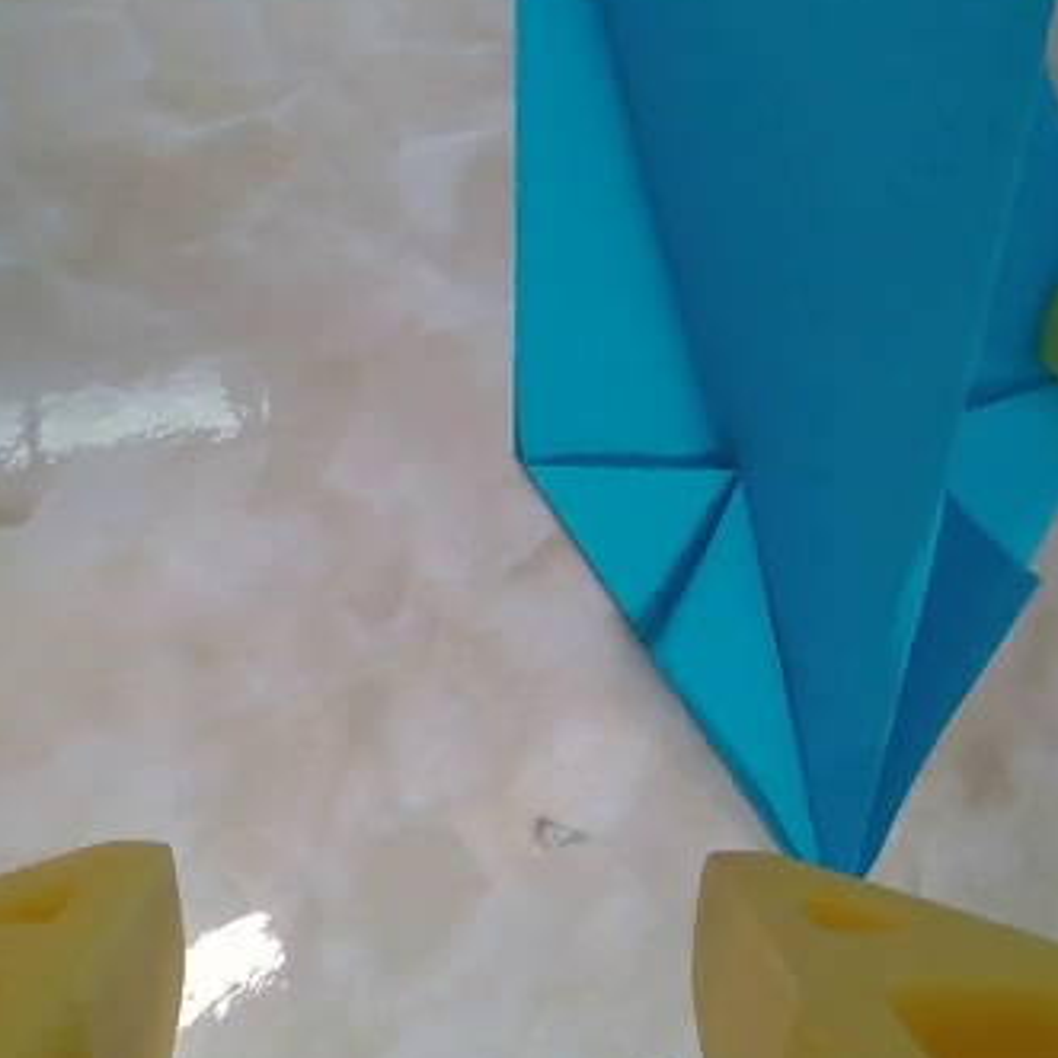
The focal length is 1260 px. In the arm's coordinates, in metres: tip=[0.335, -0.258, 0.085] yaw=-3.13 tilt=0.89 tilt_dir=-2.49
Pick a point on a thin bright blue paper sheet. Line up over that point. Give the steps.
Thin bright blue paper sheet: at (810, 206)
Spot straight below the gripper: (14, 759)
Offset right in the image ≈ 0.108 m
Offset up in the image ≈ 0.074 m
Image right, in the arm's axes = (cos(yaw), sin(yaw)) = (cos(-3.13), sin(-3.13)) = (-1.000, -0.012)
Image up, in the arm's axes = (-sin(yaw), cos(yaw)) = (0.012, -1.000)
Move = offset right × image right + offset up × image up = 0.108 × (-1.000, -0.012) + 0.074 × (0.012, -1.000) = (-0.107, -0.075) m
New position = tip + move = (0.335, -0.258) + (-0.107, -0.075) = (0.228, -0.333) m
Length of the move = √((-0.107)² + (-0.075)²) = 0.131 m
Lined up before the move (within 0.02 m)? 0.131 ≥ 0.02, so no
